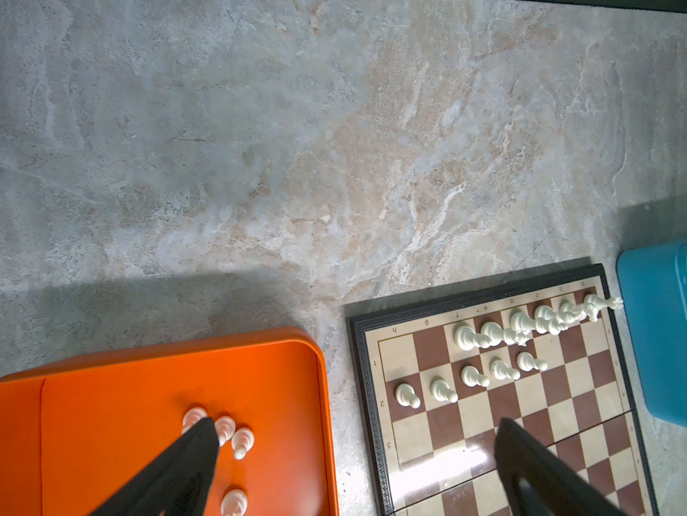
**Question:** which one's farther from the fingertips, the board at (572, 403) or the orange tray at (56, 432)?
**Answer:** board

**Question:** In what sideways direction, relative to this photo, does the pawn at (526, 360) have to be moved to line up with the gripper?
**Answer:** left

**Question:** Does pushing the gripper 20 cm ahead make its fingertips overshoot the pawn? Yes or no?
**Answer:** Yes

